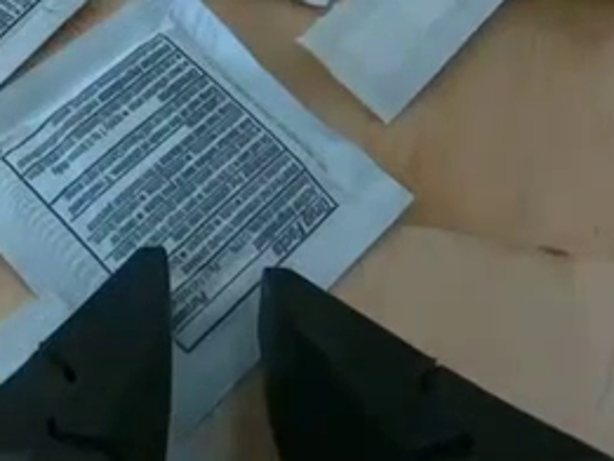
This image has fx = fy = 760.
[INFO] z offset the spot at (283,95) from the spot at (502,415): 2.3 in
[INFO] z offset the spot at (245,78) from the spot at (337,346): 1.8 in
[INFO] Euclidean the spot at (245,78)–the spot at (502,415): 3.0 in
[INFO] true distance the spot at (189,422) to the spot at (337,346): 1.2 in
